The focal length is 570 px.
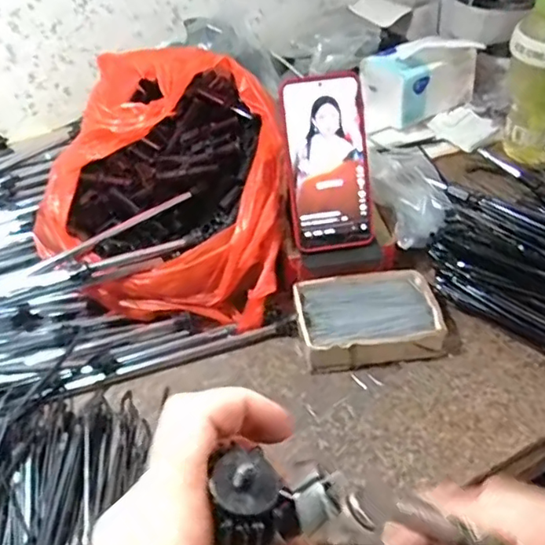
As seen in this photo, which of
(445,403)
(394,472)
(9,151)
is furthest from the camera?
(9,151)

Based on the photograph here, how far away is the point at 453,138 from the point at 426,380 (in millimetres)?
422

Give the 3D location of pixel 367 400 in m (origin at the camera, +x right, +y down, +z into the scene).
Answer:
(0.084, 0.113, 0.511)

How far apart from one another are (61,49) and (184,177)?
1.076ft

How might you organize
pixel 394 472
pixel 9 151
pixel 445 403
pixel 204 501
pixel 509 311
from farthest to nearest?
pixel 9 151
pixel 509 311
pixel 445 403
pixel 394 472
pixel 204 501

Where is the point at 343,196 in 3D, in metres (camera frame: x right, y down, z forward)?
(0.070, -0.074, 0.558)

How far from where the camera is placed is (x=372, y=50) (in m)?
0.82

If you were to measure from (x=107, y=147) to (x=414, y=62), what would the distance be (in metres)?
0.46

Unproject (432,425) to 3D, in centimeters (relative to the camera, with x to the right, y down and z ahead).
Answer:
(13.6, 13.0, 49.0)

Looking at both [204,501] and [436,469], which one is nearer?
[204,501]

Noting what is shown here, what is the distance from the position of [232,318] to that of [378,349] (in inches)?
5.79

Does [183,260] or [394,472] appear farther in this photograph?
[183,260]

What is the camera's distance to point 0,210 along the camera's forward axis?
2.176 ft

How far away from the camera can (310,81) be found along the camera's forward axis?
53.3cm

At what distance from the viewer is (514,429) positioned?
48.3 centimetres

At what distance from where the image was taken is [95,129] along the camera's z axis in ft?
1.59

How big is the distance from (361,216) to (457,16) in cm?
46.0

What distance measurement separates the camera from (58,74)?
0.77 metres

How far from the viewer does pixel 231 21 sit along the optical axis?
30.31 inches

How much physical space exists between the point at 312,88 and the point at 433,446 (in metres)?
0.34

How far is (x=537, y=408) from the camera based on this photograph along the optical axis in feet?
1.63

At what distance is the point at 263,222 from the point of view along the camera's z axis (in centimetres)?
54.7

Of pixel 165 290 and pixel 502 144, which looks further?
pixel 502 144
